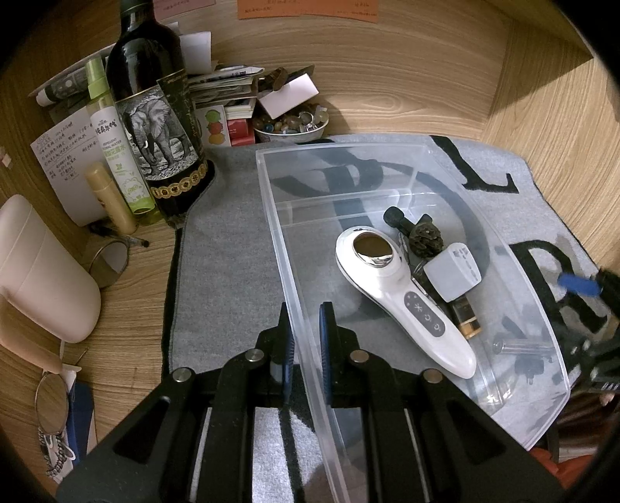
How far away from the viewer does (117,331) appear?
0.544 ft

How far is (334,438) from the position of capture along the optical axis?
0.122 m

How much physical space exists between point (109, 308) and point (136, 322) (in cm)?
4.7

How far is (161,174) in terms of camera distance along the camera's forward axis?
17.7 cm

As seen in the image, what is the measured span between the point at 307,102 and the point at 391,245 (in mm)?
294

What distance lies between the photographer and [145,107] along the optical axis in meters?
0.126

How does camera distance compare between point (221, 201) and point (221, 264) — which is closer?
point (221, 264)

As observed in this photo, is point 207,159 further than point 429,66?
No

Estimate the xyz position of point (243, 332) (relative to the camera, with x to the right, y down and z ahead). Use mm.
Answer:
(-50, 62, 168)

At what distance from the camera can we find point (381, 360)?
0.075 m

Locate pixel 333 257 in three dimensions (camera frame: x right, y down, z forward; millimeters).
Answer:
(20, 6, 210)

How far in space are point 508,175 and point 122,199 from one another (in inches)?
24.22

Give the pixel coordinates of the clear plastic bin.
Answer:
(426, 155)

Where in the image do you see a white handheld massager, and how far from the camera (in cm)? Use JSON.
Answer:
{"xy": [403, 302], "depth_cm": 15.7}

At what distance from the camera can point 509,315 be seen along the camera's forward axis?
6.75 inches

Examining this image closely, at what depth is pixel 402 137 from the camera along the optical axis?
0.352m

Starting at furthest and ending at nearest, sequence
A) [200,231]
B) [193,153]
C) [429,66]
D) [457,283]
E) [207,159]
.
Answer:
[429,66], [207,159], [200,231], [193,153], [457,283]

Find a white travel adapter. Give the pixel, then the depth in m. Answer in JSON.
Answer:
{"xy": [452, 277], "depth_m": 0.152}

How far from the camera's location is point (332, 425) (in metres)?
0.126

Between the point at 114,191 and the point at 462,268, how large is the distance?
343mm
